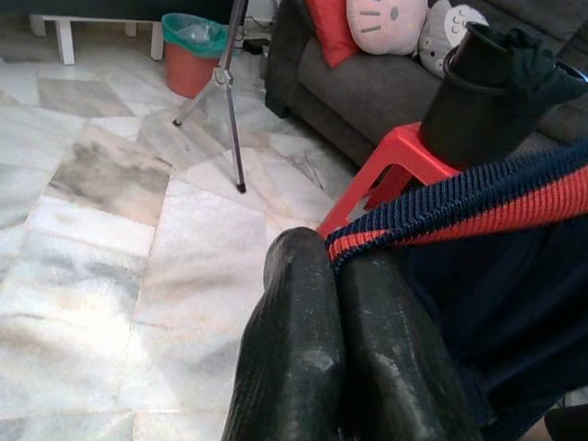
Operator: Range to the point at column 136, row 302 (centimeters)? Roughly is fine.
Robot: 87 cm
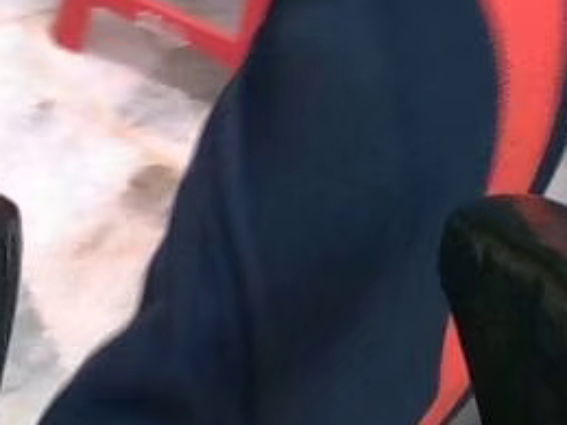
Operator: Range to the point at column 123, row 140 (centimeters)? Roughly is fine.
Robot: 113 cm
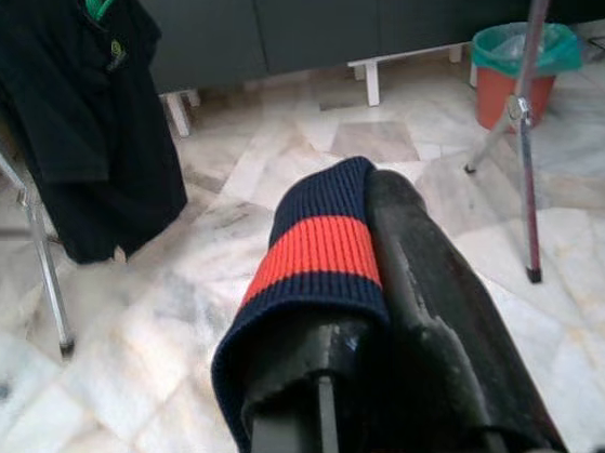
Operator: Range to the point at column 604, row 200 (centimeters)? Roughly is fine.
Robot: 109 cm
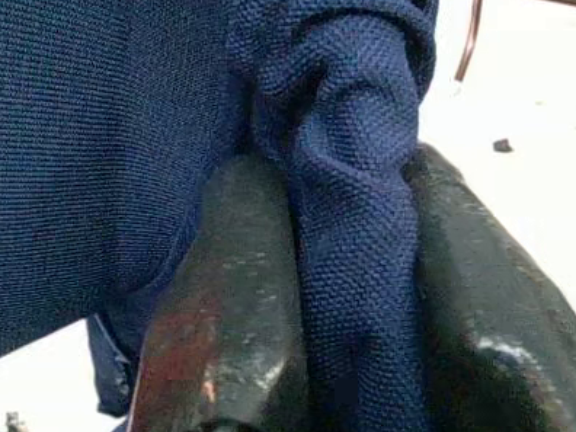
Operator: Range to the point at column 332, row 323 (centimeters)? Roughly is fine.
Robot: 6 cm
